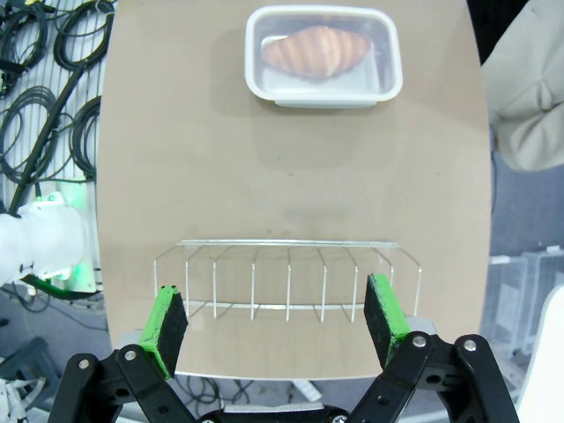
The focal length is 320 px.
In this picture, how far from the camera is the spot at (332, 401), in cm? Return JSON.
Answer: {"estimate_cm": 154}
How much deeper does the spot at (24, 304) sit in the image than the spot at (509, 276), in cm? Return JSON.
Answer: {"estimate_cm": 23}
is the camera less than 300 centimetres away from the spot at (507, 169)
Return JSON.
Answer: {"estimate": true}
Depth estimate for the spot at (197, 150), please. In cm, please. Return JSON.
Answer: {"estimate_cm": 43}
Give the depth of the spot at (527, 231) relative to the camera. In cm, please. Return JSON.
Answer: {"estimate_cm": 124}
